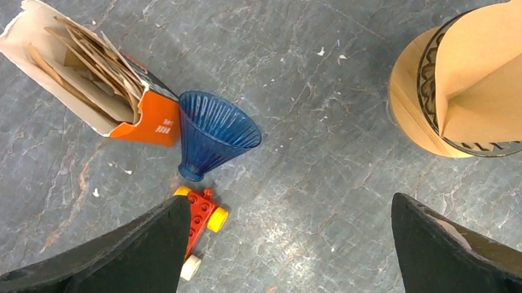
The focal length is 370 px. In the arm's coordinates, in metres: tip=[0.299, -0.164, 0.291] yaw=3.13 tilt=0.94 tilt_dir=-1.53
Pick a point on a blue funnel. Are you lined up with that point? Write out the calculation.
Blue funnel: at (216, 143)
Going straight down, the gripper lands at: (308, 185)
Offset right in the picture ≈ -0.086 m
Offset up in the picture ≈ 0.043 m
Picture right, in the arm's axes = (cos(yaw), sin(yaw)) = (cos(3.13), sin(3.13)) = (-1.000, 0.012)
Picture up, in the arm's axes = (-sin(yaw), cos(yaw)) = (-0.012, -1.000)
Move = offset right * picture right + offset up * picture up = -0.086 * (-1.000, 0.012) + 0.043 * (-0.012, -1.000) = (0.085, -0.044) m
Goal = tip + move = (0.299, -0.164) + (0.085, -0.044) = (0.384, -0.208) m
Length of the move = sqrt(0.085^2 + (-0.044)^2) = 0.096 m
Lined up (within 0.02 m)? 0.096 >= 0.02, so no
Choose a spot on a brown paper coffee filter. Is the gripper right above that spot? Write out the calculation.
Brown paper coffee filter: at (515, 56)
Going straight down, the gripper lands at: (308, 185)
Offset right in the picture ≈ 0.163 m
Offset up in the picture ≈ 0.101 m
Picture right, in the arm's axes = (cos(yaw), sin(yaw)) = (cos(3.13), sin(3.13)) = (-1.000, 0.012)
Picture up, in the arm's axes = (-sin(yaw), cos(yaw)) = (-0.012, -1.000)
Move = offset right * picture right + offset up * picture up = 0.163 * (-1.000, 0.012) + 0.101 * (-0.012, -1.000) = (-0.164, -0.099) m
Goal = tip + move = (0.299, -0.164) + (-0.164, -0.099) = (0.135, -0.263) m
Length of the move = sqrt((-0.164)^2 + (-0.099)^2) = 0.192 m
Lined up (within 0.02 m)? 0.192 >= 0.02, so no
